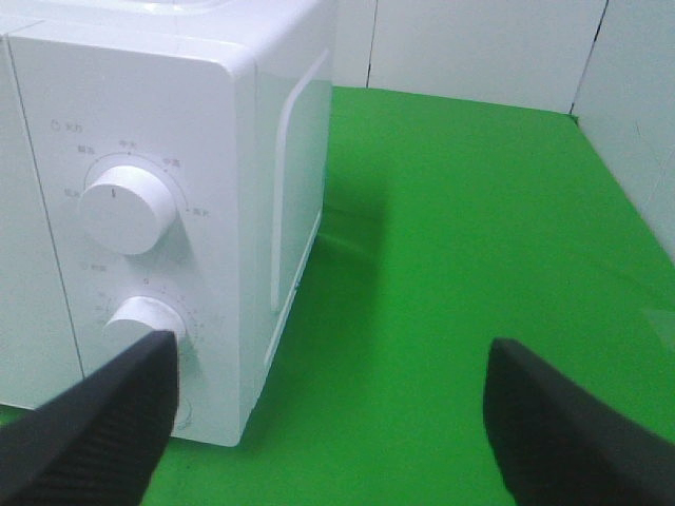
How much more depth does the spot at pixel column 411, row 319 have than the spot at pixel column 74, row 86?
~23.4cm
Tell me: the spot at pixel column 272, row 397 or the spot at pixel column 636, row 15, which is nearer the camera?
the spot at pixel column 272, row 397
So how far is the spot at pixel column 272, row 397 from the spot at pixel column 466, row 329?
~17.4cm
